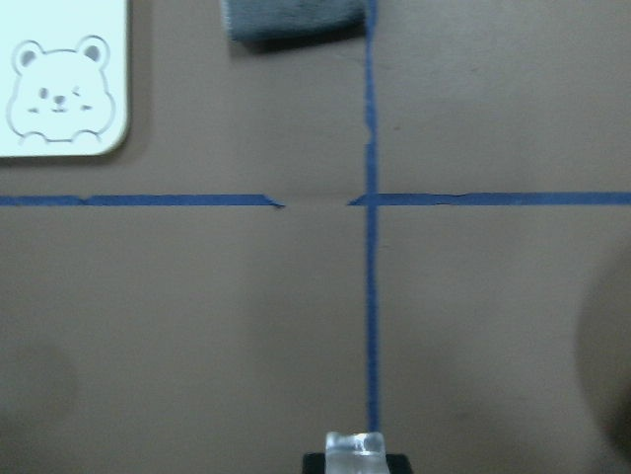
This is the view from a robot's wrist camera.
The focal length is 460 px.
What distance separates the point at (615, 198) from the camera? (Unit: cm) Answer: about 33.8 cm
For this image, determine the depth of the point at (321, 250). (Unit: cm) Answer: about 37.8 cm
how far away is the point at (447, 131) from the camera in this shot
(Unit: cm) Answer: about 35.9 cm
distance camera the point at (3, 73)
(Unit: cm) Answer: about 43.1 cm
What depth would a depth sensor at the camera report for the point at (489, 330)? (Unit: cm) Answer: about 35.5 cm
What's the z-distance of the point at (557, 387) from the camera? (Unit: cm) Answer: about 34.6 cm
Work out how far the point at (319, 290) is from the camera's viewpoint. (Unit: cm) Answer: about 37.9 cm
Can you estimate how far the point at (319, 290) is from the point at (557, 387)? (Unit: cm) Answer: about 19.6 cm
